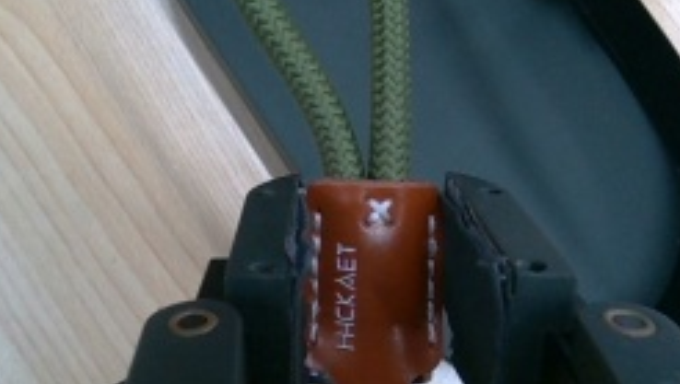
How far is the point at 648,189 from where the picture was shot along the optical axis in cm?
26.5

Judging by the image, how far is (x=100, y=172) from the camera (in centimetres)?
24.1

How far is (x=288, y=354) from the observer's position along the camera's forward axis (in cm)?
7.7

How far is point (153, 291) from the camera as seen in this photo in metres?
0.24

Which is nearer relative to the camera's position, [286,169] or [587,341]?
[587,341]

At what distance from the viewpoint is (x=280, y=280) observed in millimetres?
74

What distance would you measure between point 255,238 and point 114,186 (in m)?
0.18

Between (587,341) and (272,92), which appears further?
(272,92)

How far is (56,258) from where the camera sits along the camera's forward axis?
0.23 m

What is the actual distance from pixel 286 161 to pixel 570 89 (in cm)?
12.9

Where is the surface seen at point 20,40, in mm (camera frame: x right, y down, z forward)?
(-132, -63, 243)

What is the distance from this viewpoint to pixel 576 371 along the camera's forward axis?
0.07 metres

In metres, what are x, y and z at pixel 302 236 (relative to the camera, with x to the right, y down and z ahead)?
(-0.006, 0.007, 0.090)

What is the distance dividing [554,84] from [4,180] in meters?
0.23

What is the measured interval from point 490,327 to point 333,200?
30 mm

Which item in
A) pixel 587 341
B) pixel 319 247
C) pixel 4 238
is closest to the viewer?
pixel 587 341

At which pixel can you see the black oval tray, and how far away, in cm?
(568, 95), 26.7 cm

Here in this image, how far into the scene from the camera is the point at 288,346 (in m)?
0.08
